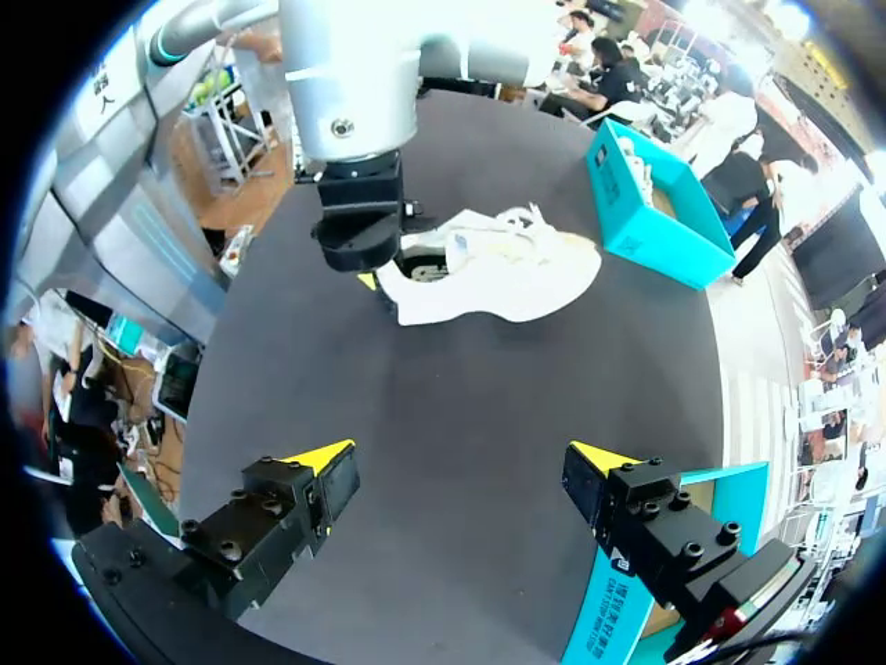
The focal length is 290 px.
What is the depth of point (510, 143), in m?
0.594
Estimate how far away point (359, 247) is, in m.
0.203
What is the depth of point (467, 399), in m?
0.370
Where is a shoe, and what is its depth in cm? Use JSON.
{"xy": [512, 270], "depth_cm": 31.5}
